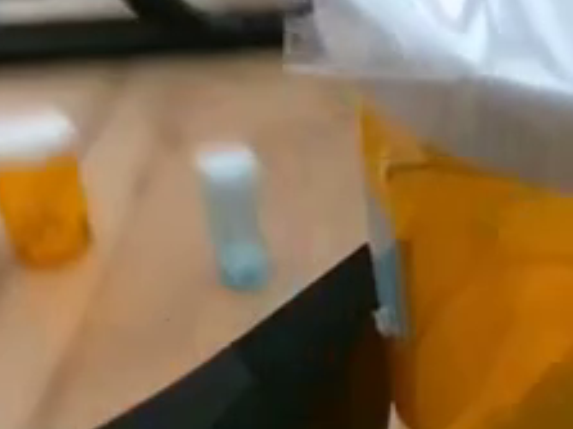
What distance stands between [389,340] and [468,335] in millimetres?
19

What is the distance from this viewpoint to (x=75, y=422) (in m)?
0.349

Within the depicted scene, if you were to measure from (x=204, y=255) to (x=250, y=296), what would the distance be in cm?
4.4

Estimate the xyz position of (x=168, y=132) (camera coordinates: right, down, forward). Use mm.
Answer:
(-73, -54, 565)

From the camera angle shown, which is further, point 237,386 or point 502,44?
point 237,386

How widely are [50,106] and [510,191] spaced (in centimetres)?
60.5

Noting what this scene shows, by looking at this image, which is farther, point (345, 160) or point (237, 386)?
point (345, 160)

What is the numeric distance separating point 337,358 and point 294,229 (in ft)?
1.209

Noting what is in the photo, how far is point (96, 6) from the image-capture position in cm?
74.6

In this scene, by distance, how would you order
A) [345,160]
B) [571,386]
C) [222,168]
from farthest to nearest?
[345,160] > [222,168] > [571,386]

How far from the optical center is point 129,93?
0.629 metres

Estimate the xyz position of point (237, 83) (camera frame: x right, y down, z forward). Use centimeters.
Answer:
(-3.3, -9.7, 62.8)

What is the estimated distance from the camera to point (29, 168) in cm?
41.8

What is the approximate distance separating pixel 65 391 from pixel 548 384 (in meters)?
0.322

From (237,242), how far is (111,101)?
0.850 ft

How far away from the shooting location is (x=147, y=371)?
367 millimetres

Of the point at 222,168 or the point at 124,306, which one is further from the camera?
the point at 124,306

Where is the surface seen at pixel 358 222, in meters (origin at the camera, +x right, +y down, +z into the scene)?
(0.039, 0.004, 0.443)

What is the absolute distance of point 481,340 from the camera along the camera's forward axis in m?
0.065

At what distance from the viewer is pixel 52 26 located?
0.718 meters

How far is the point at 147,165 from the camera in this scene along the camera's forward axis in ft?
1.731

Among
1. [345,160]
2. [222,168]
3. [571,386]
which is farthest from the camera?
[345,160]

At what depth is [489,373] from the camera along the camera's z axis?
0.221 feet
